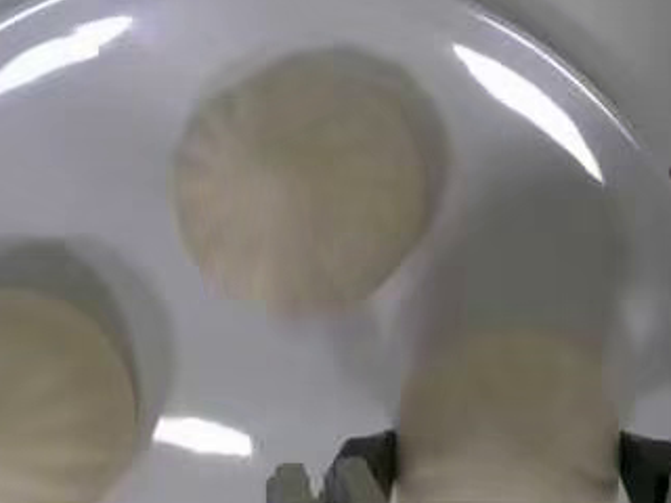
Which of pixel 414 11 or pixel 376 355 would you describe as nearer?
pixel 414 11

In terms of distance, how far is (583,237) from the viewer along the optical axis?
0.236m

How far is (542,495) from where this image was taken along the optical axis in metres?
0.199

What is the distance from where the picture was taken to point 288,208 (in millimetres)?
237

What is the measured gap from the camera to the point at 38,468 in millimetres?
229

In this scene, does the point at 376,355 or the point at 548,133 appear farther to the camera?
the point at 376,355

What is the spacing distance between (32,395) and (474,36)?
7.03 inches

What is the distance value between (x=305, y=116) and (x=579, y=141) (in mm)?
93

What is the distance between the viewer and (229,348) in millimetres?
255

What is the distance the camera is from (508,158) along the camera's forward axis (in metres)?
0.236

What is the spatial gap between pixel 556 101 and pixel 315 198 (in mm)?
87

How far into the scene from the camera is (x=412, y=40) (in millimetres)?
230

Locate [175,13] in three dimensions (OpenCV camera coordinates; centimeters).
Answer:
(-5.0, -7.7, 24.0)

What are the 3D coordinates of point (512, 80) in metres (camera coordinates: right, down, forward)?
(0.059, -0.057, 0.226)

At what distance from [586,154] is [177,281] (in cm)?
15.0

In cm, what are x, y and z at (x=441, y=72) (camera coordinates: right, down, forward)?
(3.6, -6.0, 23.2)

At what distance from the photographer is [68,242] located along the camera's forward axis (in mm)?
257

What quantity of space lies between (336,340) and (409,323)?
2.7cm

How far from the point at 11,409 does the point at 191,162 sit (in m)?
0.094

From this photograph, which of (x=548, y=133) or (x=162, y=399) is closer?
(x=548, y=133)

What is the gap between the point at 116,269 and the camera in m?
0.257
